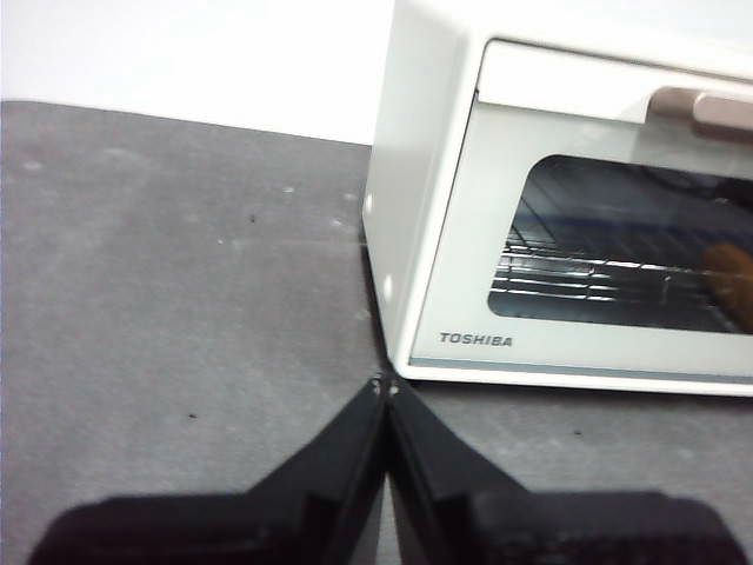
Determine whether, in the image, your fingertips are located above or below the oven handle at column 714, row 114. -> below
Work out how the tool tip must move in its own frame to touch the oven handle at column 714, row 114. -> 4.8 inches to the right, 2.3 inches up, 4.2 inches forward
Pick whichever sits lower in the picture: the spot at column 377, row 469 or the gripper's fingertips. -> the spot at column 377, row 469
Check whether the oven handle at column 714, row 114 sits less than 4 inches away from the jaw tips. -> no
